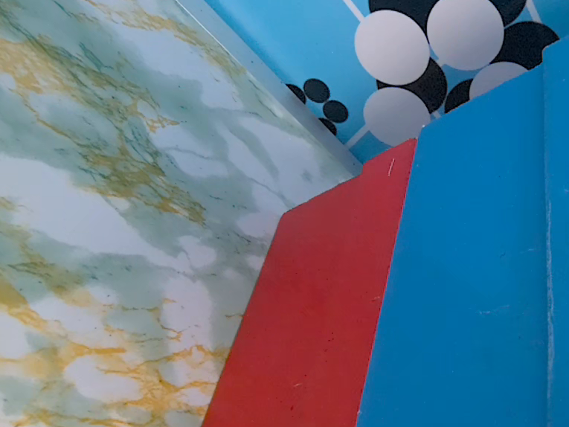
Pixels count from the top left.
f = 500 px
Distance from camera: which is greater, pixel (355,300) or pixel (230,265)? Reply in plain English.
Answer:
Of pixel (355,300) and pixel (230,265), the more distant from the viewpoint is pixel (230,265).
What distance separates pixel (182,370) from the camera? A rough figure will do. Reply in plain English.
Answer:
Pixel (182,370) has a depth from the camera of 28 centimeters.
Could you figure out which of pixel (350,111) and pixel (341,419) is farther away? Reply in plain English.
Answer:
In this photo, of pixel (350,111) and pixel (341,419), the more distant one is pixel (350,111).
Depth reading at pixel (536,356)? A rough figure will do. Reply in plain English.
Answer:
Pixel (536,356) lies at roughly 14 centimeters from the camera.
Work out how far pixel (479,416) is from the camera's viewpoint. A rough figure will do. Reply in plain English.
Answer:
Relative to the camera, pixel (479,416) sits at a depth of 14 centimeters.
